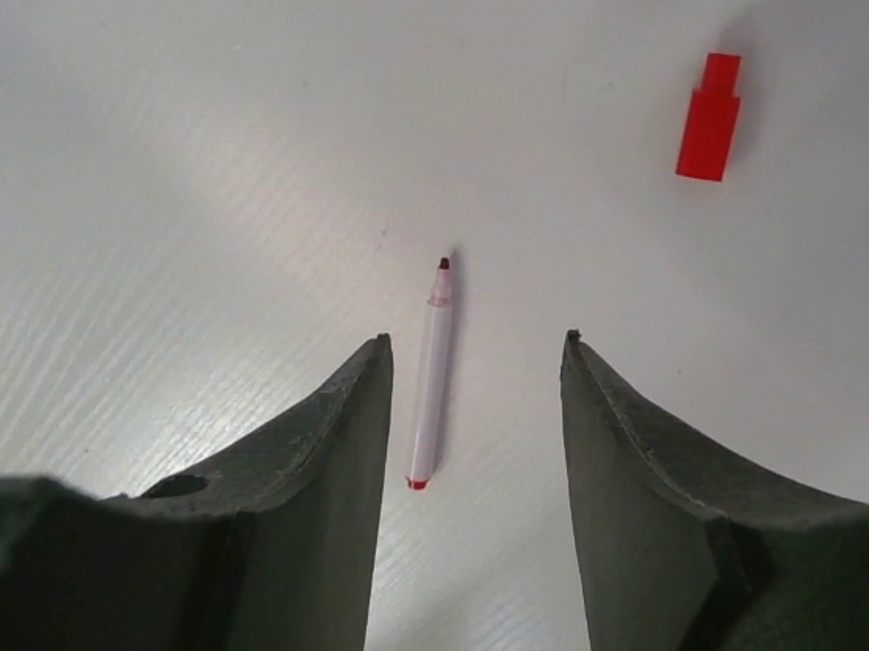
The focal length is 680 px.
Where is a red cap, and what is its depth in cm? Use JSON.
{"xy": [710, 135], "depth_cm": 18.4}
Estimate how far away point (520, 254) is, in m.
0.21
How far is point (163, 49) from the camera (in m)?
0.22
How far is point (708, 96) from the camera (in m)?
0.18
